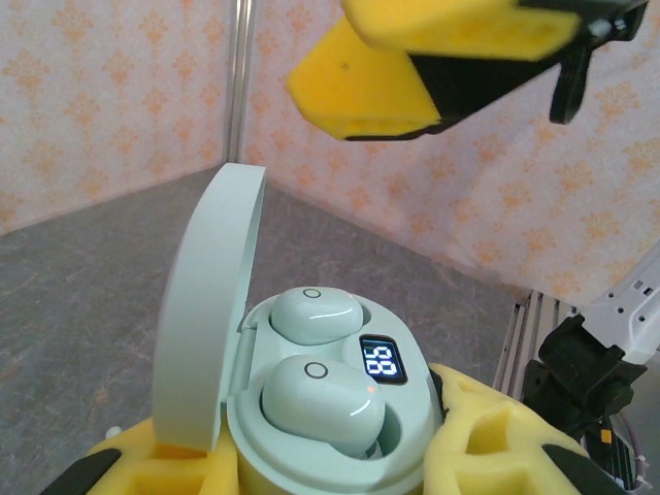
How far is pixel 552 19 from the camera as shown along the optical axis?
0.101m

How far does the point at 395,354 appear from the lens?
0.281 ft

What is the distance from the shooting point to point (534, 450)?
2.36 inches

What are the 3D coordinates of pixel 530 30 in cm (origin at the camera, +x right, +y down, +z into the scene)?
(5.4, -5.7, 10.5)

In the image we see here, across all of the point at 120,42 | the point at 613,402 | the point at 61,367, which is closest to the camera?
the point at 613,402

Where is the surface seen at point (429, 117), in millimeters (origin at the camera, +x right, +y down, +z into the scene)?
(41, -52, 160)

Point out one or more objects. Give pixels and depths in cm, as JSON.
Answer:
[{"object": "small black display", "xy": [378, 361], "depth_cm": 8.2}, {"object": "charging case", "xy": [309, 469], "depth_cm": 5.9}]

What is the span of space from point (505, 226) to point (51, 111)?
77.9 cm

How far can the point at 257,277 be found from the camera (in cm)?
63.1

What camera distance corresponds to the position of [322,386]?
0.067 m

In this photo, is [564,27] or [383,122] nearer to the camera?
[564,27]

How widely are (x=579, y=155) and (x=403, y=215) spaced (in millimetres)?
324

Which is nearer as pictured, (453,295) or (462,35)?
(462,35)

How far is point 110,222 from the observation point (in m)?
0.678

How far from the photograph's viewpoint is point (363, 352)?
0.084 metres

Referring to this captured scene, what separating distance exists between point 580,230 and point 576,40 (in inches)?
26.57

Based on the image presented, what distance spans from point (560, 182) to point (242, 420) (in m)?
0.749

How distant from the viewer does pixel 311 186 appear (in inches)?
36.51
